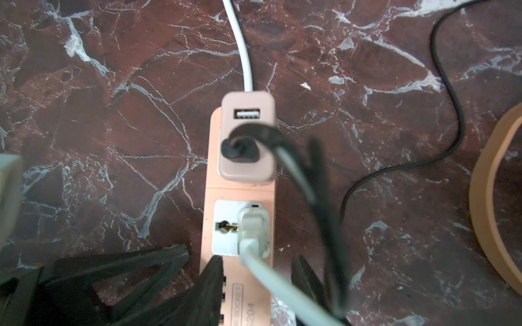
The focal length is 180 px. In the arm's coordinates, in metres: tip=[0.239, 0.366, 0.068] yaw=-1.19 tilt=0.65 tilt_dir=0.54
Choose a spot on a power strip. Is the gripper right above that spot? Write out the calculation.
Power strip: pixel (247, 298)
Going straight down, the gripper lands at: (257, 265)
Error right in the picture ≈ -0.010 m
Error up in the picture ≈ -0.028 m
Picture right, in the arm's axes = (cos(yaw), sin(yaw)) = (cos(-1.19), sin(-1.19)) = (0.372, -0.928)
Picture up, in the arm's axes = (-sin(yaw), cos(yaw)) = (0.928, 0.372)
Move = error right × picture right + error up × picture up = -0.010 × (0.372, -0.928) + (-0.028) × (0.928, 0.372) = (-0.030, -0.001) m
Target = tip + move = (0.239, 0.366) + (-0.030, -0.001) = (0.209, 0.365) m
Distance to move = √((-0.030)² + (-0.001)²) = 0.030 m
Lined up (within 0.02 m)? 0.030 ≥ 0.02, so no
